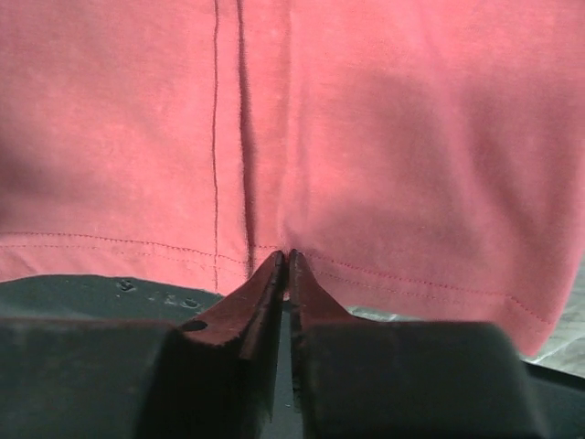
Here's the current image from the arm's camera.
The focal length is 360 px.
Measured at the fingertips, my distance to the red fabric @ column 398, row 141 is 6.5cm.
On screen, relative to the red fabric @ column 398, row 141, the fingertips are lower.
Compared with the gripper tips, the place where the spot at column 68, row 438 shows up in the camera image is lower.
